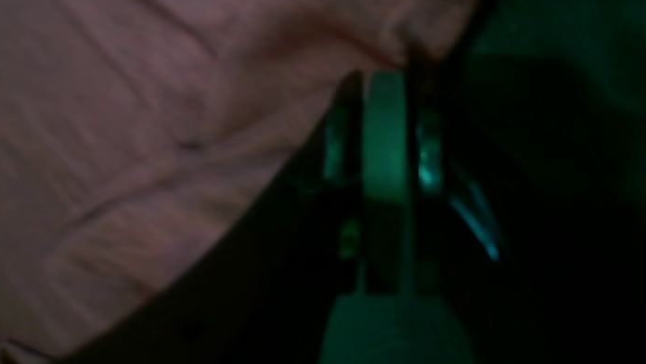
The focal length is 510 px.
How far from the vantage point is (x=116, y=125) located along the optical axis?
227mm

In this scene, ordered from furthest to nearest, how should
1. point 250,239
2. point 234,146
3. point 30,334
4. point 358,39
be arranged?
1. point 30,334
2. point 234,146
3. point 358,39
4. point 250,239

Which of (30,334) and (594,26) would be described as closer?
(594,26)

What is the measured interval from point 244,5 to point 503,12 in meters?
0.081

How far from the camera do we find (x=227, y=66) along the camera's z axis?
6.68 inches

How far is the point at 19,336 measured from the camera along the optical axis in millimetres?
416

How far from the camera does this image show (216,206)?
202 mm

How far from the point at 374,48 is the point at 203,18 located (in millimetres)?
67

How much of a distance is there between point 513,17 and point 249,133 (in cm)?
9.8

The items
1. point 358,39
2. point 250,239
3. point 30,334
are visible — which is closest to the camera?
point 250,239

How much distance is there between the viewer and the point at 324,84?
0.147m

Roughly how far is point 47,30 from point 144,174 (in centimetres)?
7.7

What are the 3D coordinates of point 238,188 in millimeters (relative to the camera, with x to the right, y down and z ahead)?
(-29, 2, 190)

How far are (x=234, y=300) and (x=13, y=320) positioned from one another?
41.5cm

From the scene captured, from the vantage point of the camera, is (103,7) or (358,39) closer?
(358,39)

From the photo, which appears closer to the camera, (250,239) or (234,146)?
(250,239)

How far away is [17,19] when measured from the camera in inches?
9.80

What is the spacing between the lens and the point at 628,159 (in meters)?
0.100

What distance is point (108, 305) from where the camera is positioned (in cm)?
29.7

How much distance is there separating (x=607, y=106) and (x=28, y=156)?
11.41 inches

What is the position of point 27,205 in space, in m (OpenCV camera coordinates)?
(-0.166, 0.012, 0.319)

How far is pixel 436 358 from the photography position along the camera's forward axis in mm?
155

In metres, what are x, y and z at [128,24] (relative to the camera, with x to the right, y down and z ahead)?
(-0.071, -0.059, 0.197)
